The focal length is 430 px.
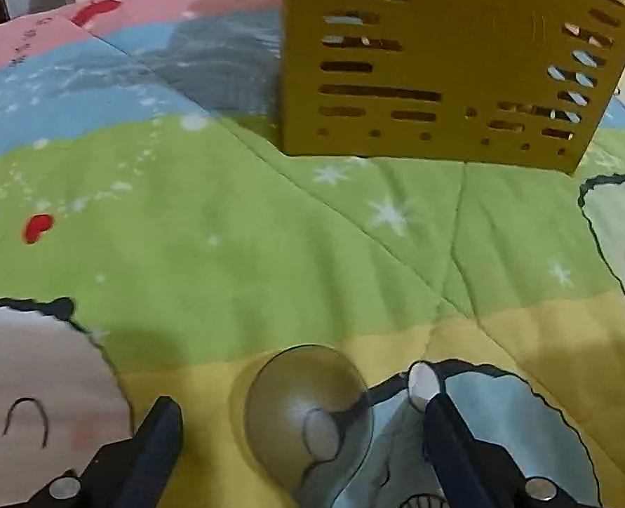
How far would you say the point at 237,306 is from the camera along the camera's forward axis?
13.5cm

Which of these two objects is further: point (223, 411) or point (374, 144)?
point (374, 144)

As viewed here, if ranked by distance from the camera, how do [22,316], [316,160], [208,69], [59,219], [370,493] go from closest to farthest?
[370,493], [22,316], [59,219], [316,160], [208,69]

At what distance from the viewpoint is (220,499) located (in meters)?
0.10

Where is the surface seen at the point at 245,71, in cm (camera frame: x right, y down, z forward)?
(-3.4, -9.7, 21.3)

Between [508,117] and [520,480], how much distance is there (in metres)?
0.15

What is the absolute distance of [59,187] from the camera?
16.1 cm

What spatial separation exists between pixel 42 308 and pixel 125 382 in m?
0.04

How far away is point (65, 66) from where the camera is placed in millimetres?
219

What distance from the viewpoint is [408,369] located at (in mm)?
126

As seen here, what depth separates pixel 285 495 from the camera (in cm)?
10.3

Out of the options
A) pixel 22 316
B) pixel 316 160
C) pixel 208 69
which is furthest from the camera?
pixel 208 69

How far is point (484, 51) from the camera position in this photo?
0.482 ft

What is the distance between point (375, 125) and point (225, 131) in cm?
6.5

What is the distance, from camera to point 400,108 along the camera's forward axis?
16.8cm

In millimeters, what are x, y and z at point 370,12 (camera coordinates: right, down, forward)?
(21, -86, 136)

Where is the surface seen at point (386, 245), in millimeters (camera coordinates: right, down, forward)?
(26, -3, 153)

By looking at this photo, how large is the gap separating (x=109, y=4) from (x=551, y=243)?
1.114ft

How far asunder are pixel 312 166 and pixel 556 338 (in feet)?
0.38

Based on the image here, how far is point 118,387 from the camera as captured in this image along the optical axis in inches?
4.60

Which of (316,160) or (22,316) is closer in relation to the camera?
(22,316)

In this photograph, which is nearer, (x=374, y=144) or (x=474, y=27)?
(x=474, y=27)

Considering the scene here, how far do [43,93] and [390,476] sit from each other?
253mm
